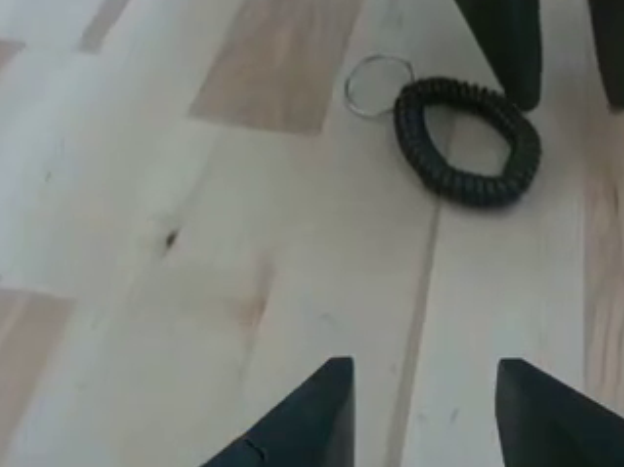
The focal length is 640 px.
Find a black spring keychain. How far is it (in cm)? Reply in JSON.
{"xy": [466, 188], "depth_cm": 19.1}
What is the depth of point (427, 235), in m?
0.19
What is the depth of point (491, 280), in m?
0.18
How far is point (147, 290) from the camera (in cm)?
17.6
